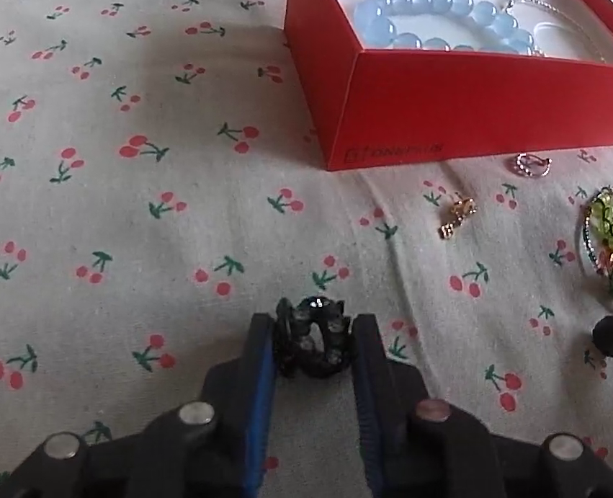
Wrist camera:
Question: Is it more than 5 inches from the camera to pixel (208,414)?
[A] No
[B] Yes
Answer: [A]

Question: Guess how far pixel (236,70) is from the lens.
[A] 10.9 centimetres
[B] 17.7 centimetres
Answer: [B]

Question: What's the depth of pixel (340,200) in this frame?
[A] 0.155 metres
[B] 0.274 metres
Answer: [A]

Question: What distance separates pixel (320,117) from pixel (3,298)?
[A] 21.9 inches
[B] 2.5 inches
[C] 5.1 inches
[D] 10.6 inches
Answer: [C]

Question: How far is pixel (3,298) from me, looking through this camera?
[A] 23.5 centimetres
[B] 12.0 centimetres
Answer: [B]

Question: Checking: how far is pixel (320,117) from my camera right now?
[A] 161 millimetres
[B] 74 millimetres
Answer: [A]

